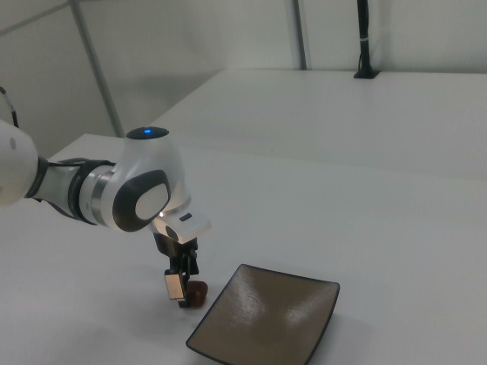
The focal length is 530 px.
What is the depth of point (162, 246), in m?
0.938
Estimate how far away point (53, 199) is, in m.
0.821
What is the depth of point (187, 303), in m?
0.983
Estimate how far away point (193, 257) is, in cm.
103.9
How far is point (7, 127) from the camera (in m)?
0.616
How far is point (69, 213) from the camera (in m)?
0.855
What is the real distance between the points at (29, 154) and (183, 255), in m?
0.404
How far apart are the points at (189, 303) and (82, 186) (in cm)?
31.3
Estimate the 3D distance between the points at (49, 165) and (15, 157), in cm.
19.4
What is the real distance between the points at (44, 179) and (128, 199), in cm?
12.9
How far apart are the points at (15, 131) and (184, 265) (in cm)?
43.2
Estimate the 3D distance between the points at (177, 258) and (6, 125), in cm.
41.2
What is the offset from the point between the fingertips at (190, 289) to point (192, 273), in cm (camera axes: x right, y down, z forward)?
0.1, -2.6, 3.5
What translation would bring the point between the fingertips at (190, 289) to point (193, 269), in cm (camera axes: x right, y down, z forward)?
0.3, -3.4, 3.0
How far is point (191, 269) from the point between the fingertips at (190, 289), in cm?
4.6
